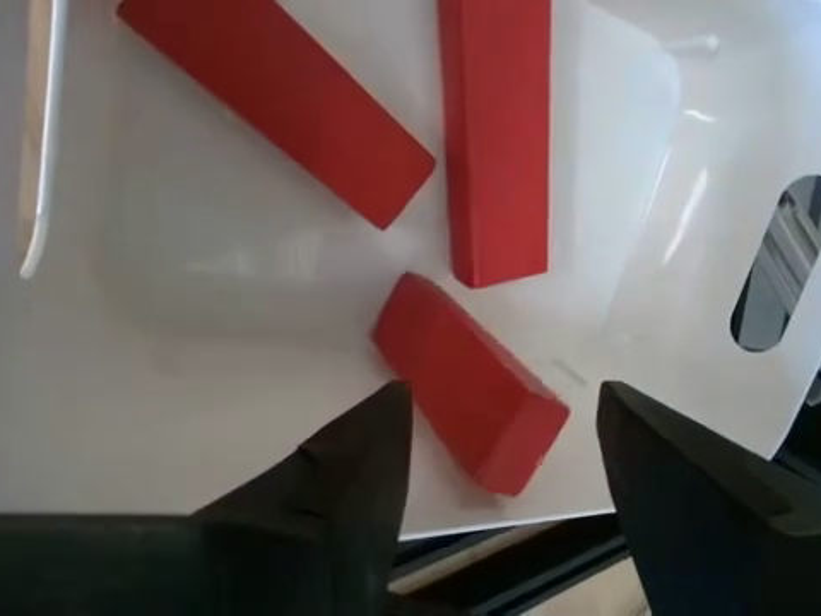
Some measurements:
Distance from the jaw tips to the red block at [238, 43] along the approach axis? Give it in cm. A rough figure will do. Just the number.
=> 4
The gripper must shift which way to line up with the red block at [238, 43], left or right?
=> left
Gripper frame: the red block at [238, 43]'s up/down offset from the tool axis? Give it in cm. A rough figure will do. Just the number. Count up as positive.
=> +7
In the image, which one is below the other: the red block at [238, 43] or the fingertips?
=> the fingertips
